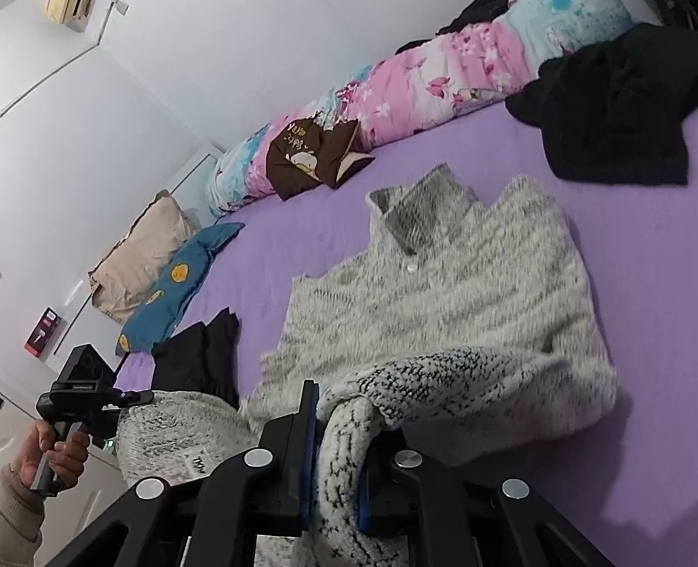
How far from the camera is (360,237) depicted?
2.355 feet

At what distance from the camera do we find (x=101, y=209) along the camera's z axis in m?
1.328

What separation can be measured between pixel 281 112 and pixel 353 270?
1281 millimetres

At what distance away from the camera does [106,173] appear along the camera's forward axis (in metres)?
1.361

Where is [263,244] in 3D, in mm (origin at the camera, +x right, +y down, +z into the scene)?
(-258, -119, 1039)

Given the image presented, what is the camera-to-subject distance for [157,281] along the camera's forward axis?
1.292 meters

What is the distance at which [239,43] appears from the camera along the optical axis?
1.262 metres

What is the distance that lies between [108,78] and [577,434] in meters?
2.300

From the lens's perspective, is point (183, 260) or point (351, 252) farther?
point (183, 260)

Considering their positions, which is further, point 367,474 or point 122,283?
point 122,283

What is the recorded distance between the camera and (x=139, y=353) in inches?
44.37

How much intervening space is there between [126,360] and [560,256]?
4.782 ft

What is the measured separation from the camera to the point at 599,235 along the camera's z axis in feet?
1.060

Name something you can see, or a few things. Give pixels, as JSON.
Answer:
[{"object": "purple bed", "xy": [676, 326]}]

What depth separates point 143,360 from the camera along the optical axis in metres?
1.052

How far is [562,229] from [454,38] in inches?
33.41

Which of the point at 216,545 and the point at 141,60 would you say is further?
the point at 141,60

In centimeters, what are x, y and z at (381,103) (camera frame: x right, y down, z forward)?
(9.9, -52.5, 91.8)
